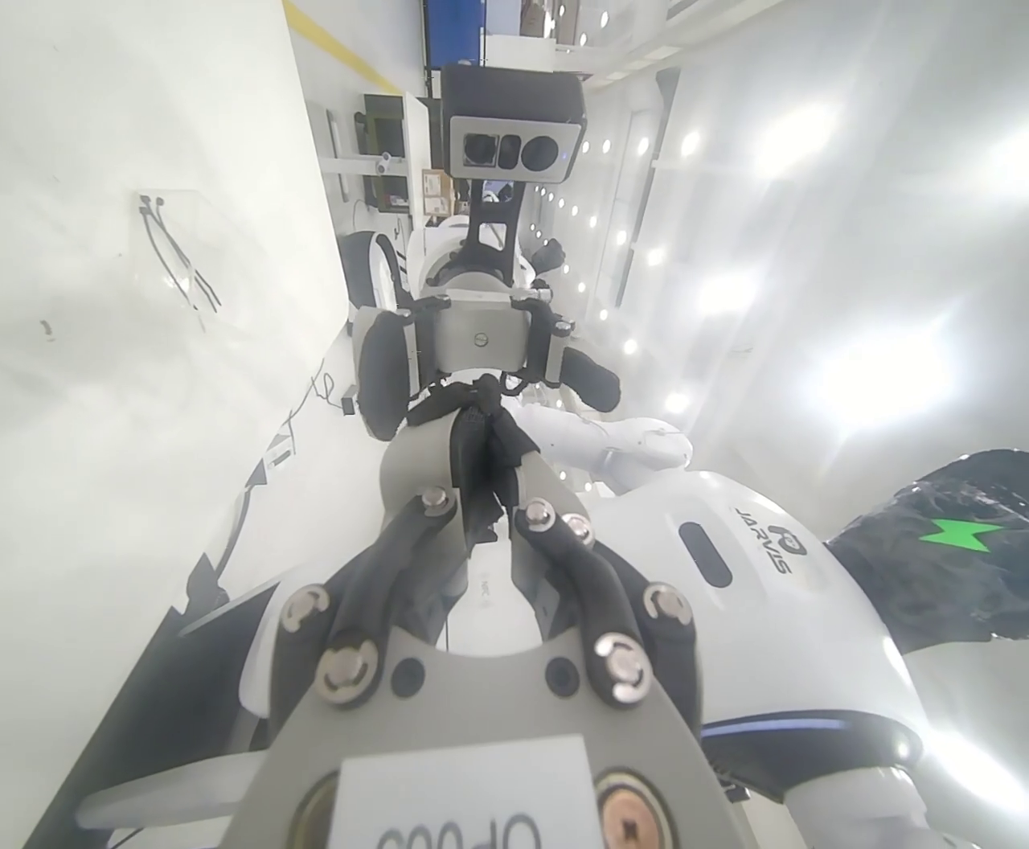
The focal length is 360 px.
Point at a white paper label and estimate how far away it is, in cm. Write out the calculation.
Pixel: (526, 794)
Opposite edges: (338, 792), (593, 792)
Size in the image = 593 − 338 = 255 px
Physical size ≈ 3.4 cm
Distance = focal length × physical size / size in the image = 360 × 3.4 / 255 = 4.8 cm
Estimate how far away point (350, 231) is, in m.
2.606
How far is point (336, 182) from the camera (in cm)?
237.2
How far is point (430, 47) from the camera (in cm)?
460.9
